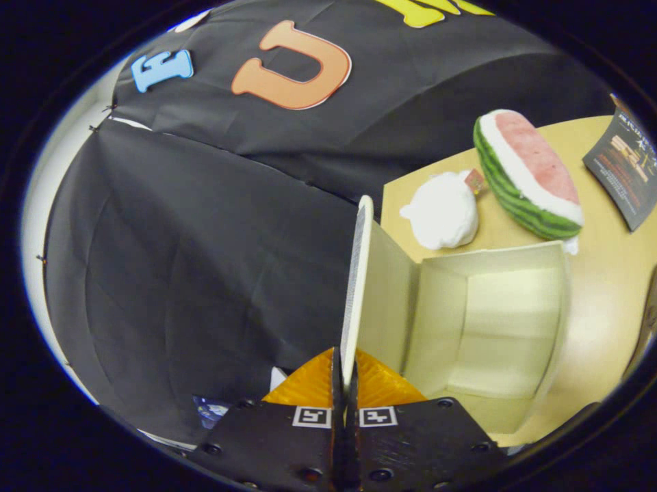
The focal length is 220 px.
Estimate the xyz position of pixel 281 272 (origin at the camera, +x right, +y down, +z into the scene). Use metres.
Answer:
(-0.196, 0.127, 0.899)

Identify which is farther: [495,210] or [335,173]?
[335,173]

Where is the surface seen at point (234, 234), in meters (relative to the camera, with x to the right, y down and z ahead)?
(-0.374, -0.055, 0.818)

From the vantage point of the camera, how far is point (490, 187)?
31.1 centimetres

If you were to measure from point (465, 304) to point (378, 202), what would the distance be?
673 millimetres

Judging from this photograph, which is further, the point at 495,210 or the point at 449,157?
the point at 449,157

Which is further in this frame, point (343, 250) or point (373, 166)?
point (343, 250)

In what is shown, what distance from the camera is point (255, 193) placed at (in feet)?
2.729

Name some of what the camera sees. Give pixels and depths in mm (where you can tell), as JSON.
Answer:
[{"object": "dark leaflet", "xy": [628, 170]}, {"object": "plush watermelon slice", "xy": [525, 174], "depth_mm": 207}, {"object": "storage box", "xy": [495, 321], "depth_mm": 281}, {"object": "white plush toy", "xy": [443, 211], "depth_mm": 368}, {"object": "tan table", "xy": [603, 321]}]

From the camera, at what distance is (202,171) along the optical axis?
2.407ft

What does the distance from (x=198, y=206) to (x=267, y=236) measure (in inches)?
12.87

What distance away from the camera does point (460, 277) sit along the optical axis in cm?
33.5

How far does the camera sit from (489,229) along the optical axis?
36.3cm

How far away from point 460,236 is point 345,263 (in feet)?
2.166

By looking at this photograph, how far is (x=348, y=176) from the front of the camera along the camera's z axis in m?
0.804

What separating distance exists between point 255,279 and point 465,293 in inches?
30.00

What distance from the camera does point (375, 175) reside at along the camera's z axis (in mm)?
765

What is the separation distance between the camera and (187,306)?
0.737 metres
